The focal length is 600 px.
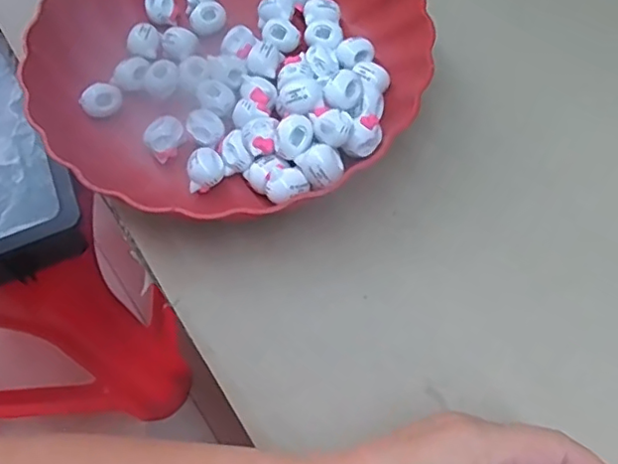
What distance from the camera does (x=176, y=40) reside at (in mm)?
397

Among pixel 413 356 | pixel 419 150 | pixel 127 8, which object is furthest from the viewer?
pixel 127 8

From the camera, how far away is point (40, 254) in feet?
1.866

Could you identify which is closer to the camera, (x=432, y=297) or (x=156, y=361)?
(x=432, y=297)

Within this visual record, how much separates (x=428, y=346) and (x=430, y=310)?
20 millimetres

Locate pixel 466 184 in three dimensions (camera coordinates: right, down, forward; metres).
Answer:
(0.095, -0.029, 0.365)

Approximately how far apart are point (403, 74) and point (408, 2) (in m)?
0.047

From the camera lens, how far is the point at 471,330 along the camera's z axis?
12.90 inches

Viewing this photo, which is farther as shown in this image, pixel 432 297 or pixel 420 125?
pixel 420 125

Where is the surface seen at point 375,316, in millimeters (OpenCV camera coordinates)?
(35, 44, 324)

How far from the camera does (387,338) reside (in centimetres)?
32.1

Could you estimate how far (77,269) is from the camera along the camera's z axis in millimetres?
764

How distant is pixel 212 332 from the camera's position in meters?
0.321

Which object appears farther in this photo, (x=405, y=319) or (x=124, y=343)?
(x=124, y=343)

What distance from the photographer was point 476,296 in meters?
0.335

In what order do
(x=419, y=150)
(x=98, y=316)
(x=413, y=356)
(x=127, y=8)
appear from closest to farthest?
(x=413, y=356), (x=419, y=150), (x=127, y=8), (x=98, y=316)

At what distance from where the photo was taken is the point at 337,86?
0.349 meters

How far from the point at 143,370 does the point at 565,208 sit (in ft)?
2.310

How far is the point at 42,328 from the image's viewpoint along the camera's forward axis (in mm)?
798

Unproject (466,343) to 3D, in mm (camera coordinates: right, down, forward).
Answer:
(83, 58, 325)

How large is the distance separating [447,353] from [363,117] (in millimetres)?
138

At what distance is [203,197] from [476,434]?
7.89 inches

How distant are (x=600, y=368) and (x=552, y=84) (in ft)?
0.597
